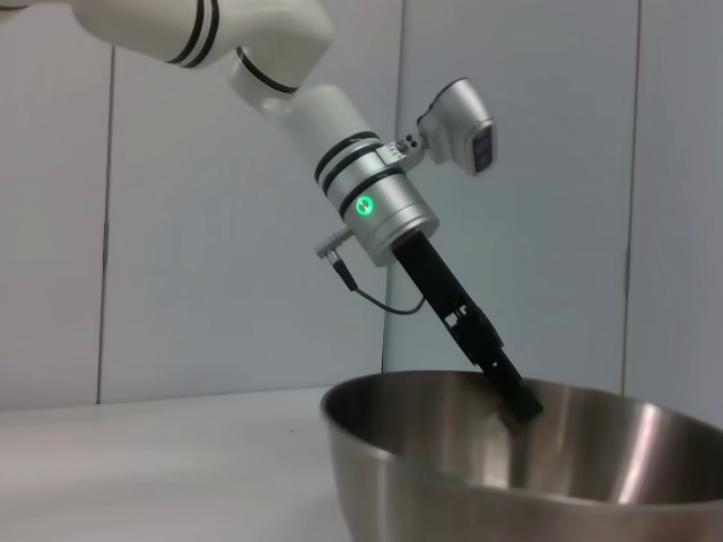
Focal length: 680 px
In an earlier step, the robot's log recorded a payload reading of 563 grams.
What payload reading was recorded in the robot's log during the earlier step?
563 grams.
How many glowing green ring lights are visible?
One green light.
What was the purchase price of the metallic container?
The price of the container cannot be determined from the photo.
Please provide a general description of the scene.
A white and silver robotic arm extends from the upper left, and its black end attachment reaches into a metallic, open-topped container at the lower right. A light-coloured surface lies to the left of the container. Pale panels with vertical seams form the background.
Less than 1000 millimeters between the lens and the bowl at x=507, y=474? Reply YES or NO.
YES.
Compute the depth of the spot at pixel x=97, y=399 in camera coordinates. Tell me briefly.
The spot at pixel x=97, y=399 sits about 801 millimeters away.
